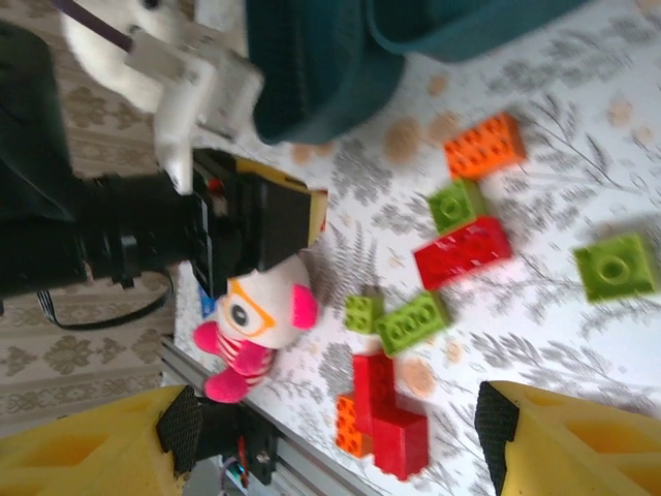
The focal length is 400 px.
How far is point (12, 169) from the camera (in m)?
0.15
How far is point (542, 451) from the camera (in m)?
0.07
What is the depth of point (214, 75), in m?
0.20
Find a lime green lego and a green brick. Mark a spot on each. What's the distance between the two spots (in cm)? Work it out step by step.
Lime green lego: pixel (616, 266), depth ≈ 21.0 cm
Green brick: pixel (423, 315), depth ≈ 31.5 cm
Offset across the image ≈ 8.9 cm
Depth offset = 31.5 - 21.0 = 10.5 cm
Straight-line distance = √(offset across the image² + depth offset²) = √(8.9² + 10.5²) = 13.8 cm
